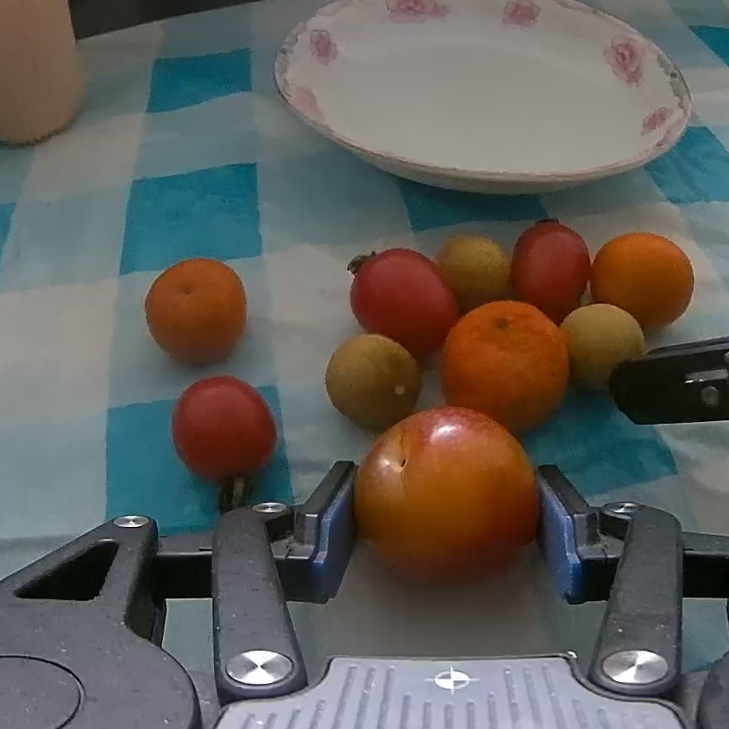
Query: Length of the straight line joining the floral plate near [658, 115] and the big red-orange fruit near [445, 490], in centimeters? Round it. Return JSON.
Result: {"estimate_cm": 21}
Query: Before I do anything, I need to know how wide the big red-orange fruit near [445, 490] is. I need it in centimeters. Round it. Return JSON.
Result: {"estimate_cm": 4}
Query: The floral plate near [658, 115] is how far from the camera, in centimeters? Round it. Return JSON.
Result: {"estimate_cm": 26}
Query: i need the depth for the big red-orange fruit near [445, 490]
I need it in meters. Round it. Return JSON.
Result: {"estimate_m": 0.13}
